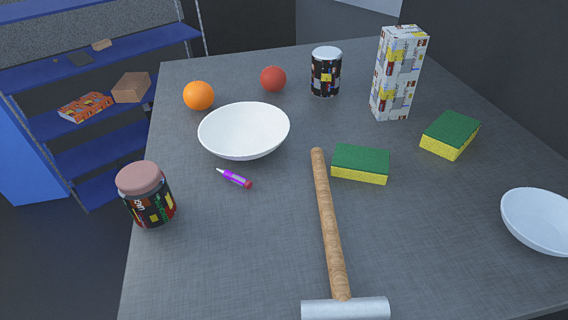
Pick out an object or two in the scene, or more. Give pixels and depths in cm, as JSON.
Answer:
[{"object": "bowl", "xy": [243, 130], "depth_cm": 70.6}, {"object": "can", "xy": [326, 71], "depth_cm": 74.9}, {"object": "hammer", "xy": [336, 264], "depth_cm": 43.4}, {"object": "marker", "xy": [235, 178], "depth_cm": 58.1}]

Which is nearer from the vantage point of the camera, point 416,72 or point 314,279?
point 314,279

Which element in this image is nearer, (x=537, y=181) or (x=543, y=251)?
(x=543, y=251)

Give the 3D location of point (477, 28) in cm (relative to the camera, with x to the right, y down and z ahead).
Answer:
(47.3, -32.0, 76.5)

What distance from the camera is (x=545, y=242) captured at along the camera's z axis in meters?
0.473

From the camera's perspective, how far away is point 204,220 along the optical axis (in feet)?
1.736

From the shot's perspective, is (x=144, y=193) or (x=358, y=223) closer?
(x=144, y=193)

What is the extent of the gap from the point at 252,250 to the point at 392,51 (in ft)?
1.493

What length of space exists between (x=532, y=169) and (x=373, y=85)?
353mm

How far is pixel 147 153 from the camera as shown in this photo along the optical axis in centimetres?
66.5

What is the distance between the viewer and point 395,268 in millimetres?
454

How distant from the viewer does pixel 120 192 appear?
0.469m

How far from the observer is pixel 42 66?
128.0 centimetres

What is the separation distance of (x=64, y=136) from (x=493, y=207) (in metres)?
2.363

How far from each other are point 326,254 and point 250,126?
1.185ft

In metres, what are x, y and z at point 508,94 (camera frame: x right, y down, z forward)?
(0.510, -0.148, 0.712)

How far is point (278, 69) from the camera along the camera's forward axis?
2.618ft

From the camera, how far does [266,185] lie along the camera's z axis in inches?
23.04
